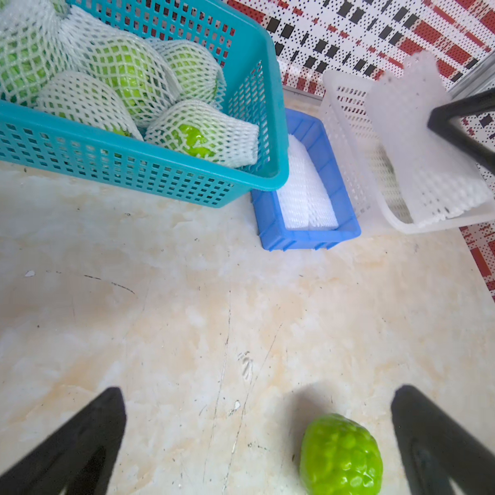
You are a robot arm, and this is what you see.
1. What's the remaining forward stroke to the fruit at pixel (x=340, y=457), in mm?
Still 76 millimetres.
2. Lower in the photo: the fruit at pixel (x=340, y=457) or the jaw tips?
In the photo, the fruit at pixel (x=340, y=457) appears lower than the jaw tips.
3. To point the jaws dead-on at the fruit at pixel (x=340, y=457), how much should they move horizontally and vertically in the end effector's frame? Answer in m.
Move the gripper 0.072 metres right and 0.176 metres down.
